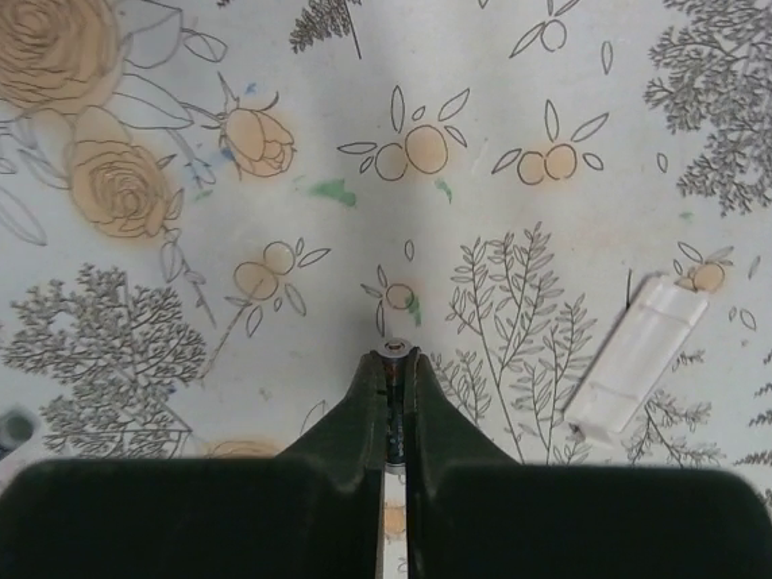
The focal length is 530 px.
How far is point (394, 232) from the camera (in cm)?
14.9
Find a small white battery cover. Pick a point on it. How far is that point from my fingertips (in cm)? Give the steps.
Where the fingertips would meet: at (399, 365), depth ≈ 14.9 cm
Small white battery cover: at (663, 315), depth ≈ 16.2 cm
Forward = object depth - fingertip depth = 16.2 - 14.9 = 1.3 cm
Right of the fingertips ≈ 8.1 cm
Down from the fingertips ≈ -1.4 cm
Straight-line distance = √(forward² + right² + down²) = √(1.3² + 8.1² + (-1.4)²) = 8.3 cm
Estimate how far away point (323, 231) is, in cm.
14.8
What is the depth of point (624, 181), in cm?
14.6
